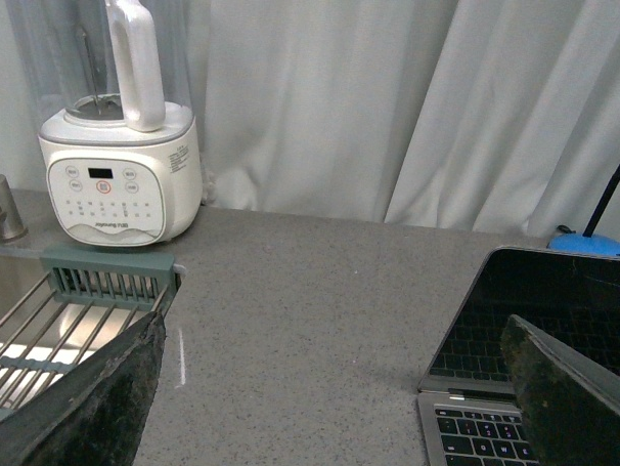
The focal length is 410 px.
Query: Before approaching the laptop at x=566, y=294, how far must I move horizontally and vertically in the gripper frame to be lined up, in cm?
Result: right 19.1 centimetres and down 10.9 centimetres
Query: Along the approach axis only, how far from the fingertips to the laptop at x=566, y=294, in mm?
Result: 162 millimetres
